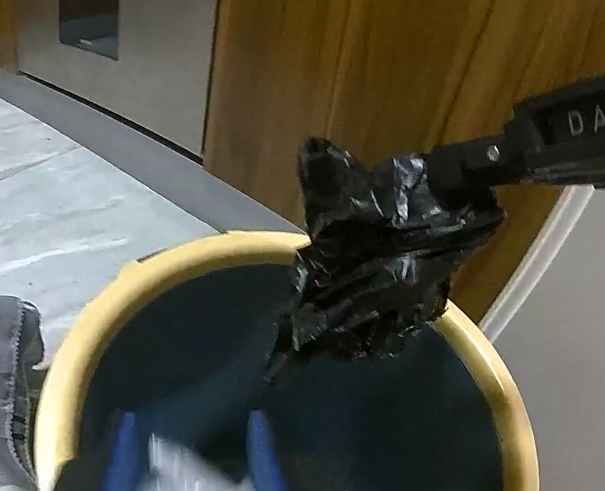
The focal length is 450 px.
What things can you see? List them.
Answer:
bin, crumpled black plastic, black arm, blue-tipped fingers, grey fabric, wood panel, floor
Verify: the spot at 521,338 has smaller depth from the camera than the spot at 373,86. Return JSON.
Answer:
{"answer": true}
From this vantage point, how far off is the yellow-rimmed bin at 513,419 (centimetres)? Return JSON.
Answer:
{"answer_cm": 22.8}
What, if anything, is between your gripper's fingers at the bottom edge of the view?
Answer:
something pale and shiny, too blurry to identify
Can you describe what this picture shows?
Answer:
A black arm with lettering on it holds crumpled black plastic over a yellow-rimmed bin, beside a wooden panel and a pale floor.
